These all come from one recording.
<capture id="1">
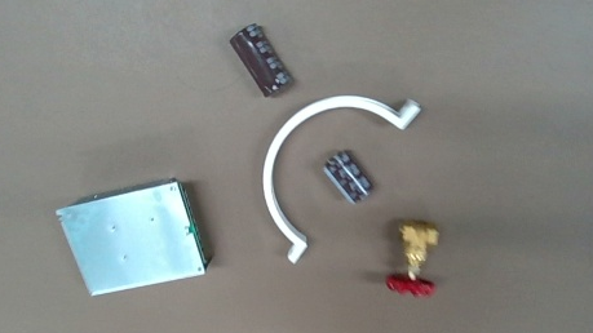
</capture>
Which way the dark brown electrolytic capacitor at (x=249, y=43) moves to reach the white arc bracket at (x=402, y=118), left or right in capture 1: right.
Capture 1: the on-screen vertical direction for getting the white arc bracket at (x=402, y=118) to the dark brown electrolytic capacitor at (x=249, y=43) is up
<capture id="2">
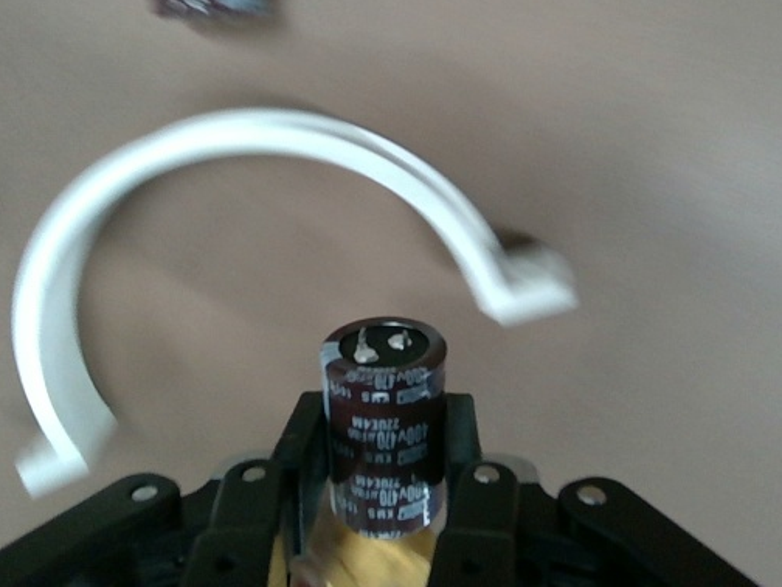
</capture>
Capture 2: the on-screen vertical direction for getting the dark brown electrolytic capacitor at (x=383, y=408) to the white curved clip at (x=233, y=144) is up
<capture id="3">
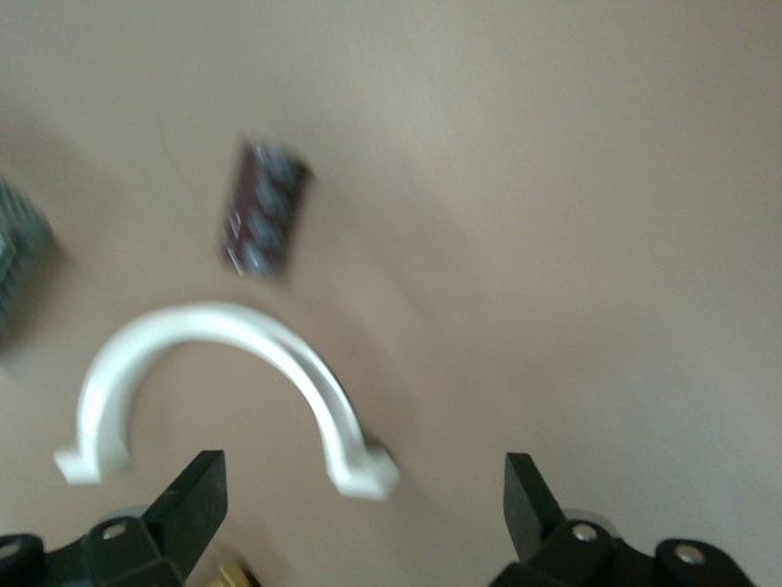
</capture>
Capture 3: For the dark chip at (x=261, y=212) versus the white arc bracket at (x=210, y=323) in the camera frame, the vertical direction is up.
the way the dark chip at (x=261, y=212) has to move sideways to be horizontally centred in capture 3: right.
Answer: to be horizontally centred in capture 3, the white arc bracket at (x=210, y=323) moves right.
